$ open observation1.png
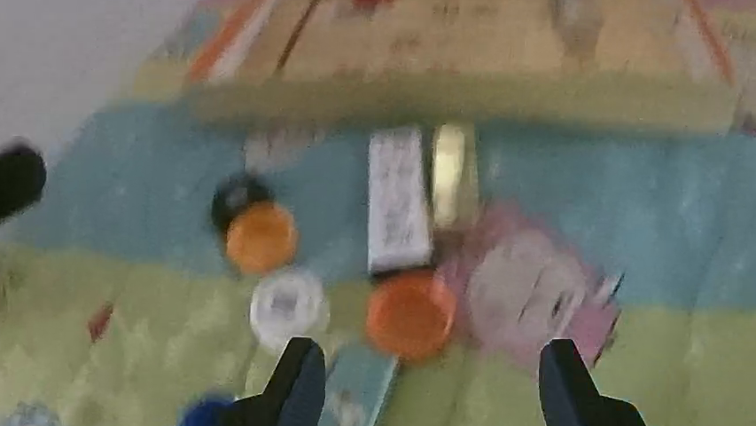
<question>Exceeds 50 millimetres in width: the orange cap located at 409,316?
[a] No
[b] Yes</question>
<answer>a</answer>
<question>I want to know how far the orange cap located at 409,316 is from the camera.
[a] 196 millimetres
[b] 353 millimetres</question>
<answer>a</answer>
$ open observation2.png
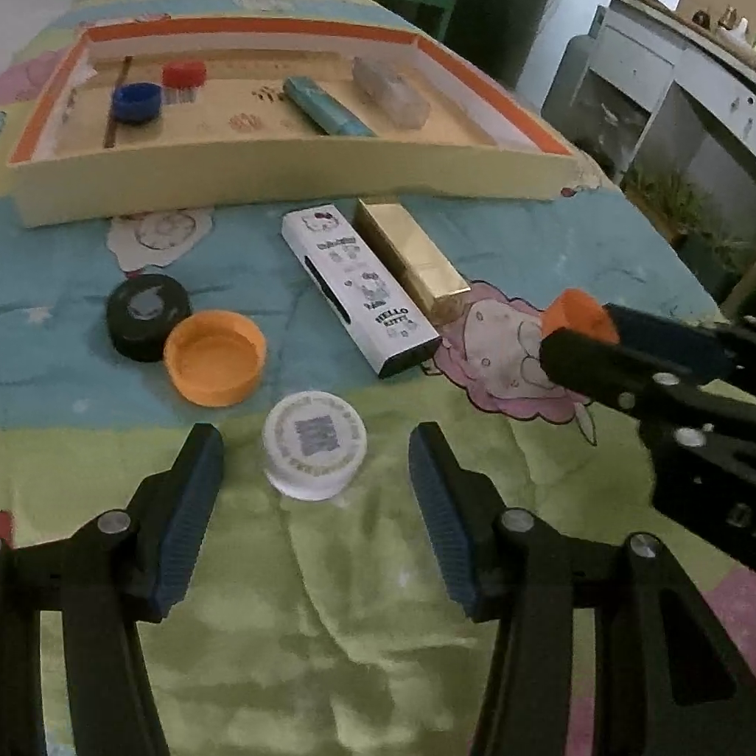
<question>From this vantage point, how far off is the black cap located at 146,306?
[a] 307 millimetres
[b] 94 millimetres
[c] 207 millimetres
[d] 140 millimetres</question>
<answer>d</answer>
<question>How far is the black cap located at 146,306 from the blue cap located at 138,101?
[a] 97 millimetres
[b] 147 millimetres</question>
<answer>b</answer>
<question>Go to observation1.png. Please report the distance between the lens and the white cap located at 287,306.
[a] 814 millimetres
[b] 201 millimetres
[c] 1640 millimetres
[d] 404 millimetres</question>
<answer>b</answer>
